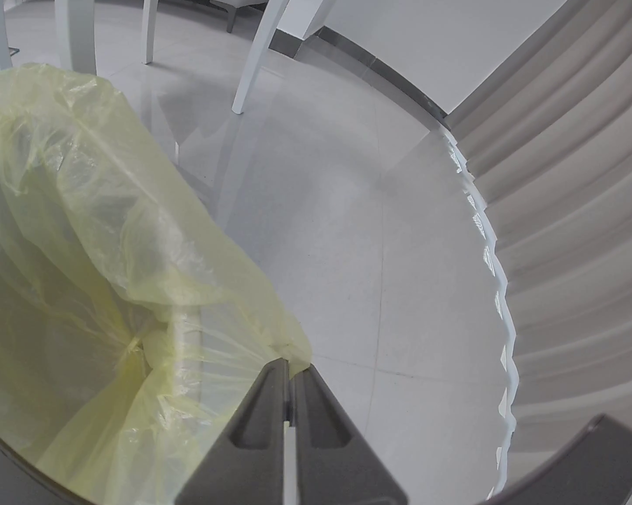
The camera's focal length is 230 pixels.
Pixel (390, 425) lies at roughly 35.9 cm from the camera.
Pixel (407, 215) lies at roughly 65.0 cm from the camera.
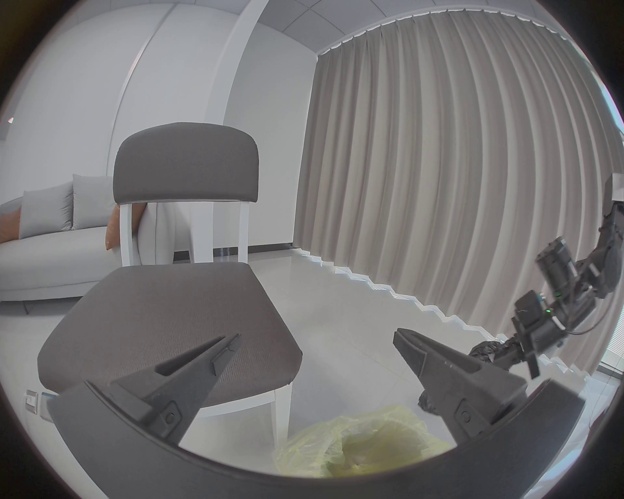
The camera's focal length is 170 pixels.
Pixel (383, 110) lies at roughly 115.8 cm from the camera.
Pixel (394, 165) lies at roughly 116.5 cm from the camera.
